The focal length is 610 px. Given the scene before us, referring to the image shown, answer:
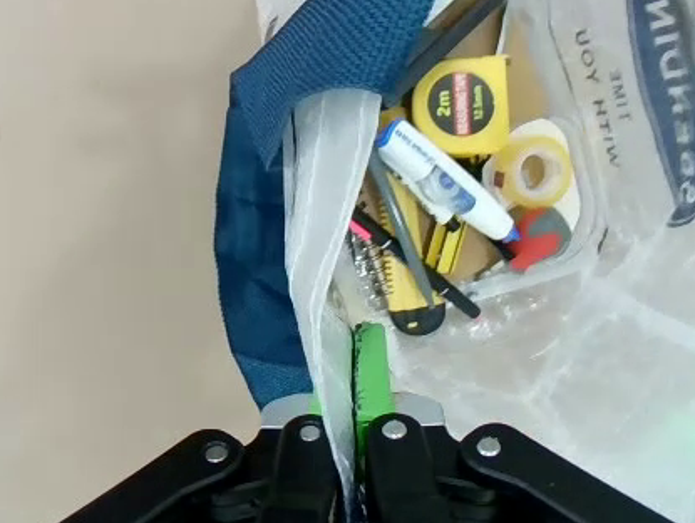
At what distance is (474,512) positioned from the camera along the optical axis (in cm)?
10.6

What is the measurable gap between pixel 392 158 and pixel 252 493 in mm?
245

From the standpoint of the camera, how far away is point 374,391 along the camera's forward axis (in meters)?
0.123

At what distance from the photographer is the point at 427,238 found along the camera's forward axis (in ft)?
1.182

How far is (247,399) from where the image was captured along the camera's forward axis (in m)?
0.404

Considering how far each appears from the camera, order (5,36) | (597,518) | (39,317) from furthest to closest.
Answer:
(39,317) → (5,36) → (597,518)

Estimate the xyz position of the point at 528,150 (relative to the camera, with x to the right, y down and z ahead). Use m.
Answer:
(0.110, -0.067, 0.353)

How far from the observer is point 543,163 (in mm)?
360

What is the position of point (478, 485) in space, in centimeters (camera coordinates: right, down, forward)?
(2.4, 4.1, 10.4)

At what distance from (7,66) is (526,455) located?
37.2 centimetres

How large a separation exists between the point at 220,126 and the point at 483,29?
173mm

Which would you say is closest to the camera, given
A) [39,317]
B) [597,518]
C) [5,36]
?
[597,518]

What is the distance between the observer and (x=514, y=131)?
1.174 ft

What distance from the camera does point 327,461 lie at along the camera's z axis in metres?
0.106

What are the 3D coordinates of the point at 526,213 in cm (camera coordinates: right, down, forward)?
(10.8, -2.8, 35.5)

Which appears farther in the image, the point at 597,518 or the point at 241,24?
the point at 241,24

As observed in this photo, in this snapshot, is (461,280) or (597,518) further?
(461,280)

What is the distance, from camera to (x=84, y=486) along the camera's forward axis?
0.404 m

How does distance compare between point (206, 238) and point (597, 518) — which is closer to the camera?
point (597, 518)

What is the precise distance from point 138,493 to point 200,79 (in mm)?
302

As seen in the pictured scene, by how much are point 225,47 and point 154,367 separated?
0.698 feet

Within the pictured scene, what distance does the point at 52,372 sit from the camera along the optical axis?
38.0cm

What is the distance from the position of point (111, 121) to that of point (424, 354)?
247 mm
